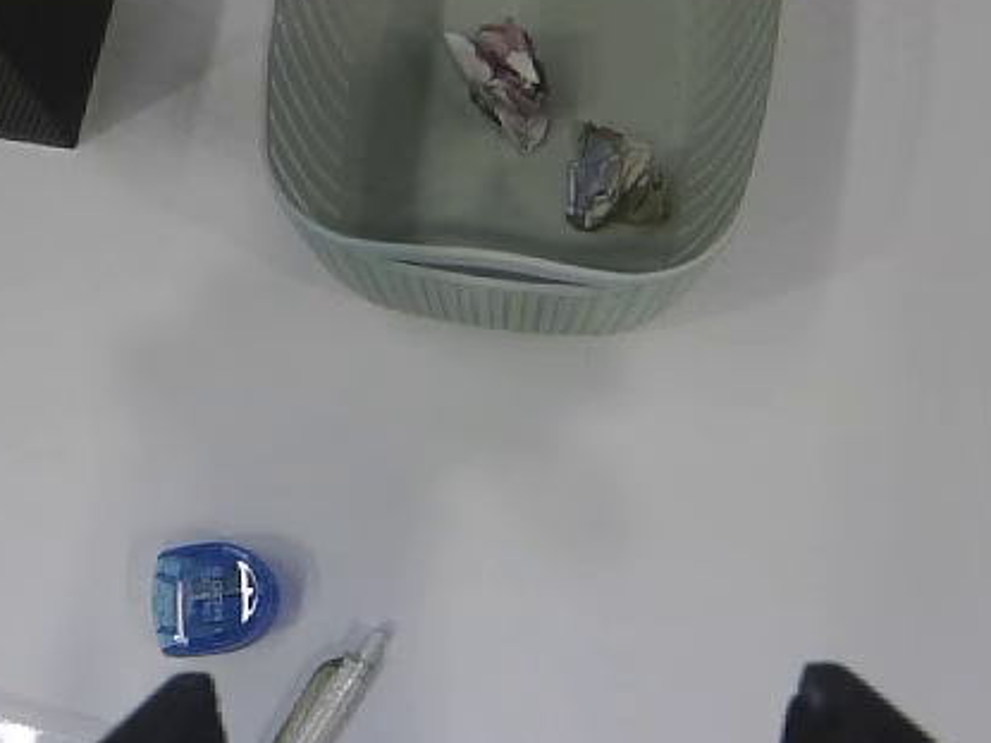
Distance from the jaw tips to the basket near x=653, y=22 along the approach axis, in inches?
15.3 in
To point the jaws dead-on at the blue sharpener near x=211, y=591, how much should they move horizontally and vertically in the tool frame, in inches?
Left by 3.6 in / down by 5.1 in
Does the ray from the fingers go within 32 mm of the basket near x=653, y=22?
No
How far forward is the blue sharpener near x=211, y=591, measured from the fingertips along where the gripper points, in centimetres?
24.1 cm
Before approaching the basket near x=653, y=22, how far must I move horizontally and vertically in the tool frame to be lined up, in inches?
Right by 2.7 in / up by 1.5 in
